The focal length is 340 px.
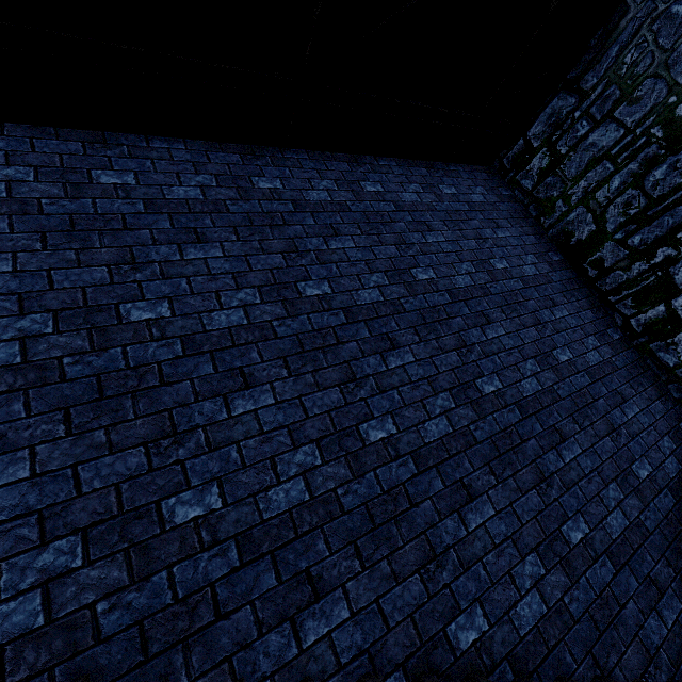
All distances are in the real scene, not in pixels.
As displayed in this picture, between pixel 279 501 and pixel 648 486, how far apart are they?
4143mm

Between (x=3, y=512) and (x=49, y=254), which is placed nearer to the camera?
(x=3, y=512)

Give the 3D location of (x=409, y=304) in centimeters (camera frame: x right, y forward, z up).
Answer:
(77, 382, 41)

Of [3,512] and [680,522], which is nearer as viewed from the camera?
[3,512]

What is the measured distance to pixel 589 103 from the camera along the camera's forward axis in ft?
16.6

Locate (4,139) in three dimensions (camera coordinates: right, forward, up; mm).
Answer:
(-2923, 2965, 1756)

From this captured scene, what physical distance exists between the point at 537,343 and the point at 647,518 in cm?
210

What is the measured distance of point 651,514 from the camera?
362 cm

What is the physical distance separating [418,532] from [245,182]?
3821 mm

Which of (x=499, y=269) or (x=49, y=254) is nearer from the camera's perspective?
(x=49, y=254)

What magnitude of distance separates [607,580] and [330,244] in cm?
414

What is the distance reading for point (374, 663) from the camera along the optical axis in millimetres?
2135

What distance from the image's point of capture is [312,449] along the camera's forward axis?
2641 millimetres

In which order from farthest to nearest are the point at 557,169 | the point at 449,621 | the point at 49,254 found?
the point at 557,169 > the point at 49,254 > the point at 449,621

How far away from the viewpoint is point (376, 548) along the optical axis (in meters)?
2.46

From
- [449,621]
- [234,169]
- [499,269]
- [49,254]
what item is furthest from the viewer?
[499,269]

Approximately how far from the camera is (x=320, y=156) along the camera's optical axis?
457 cm

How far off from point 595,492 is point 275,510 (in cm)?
327

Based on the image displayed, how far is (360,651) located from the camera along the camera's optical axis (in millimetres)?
2139

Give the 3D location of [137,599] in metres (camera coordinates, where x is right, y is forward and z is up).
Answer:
(-1.12, 1.89, -1.43)

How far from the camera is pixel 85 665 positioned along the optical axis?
171 cm

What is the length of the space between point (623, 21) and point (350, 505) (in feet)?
22.9

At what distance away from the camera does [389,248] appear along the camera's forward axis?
13.6 feet
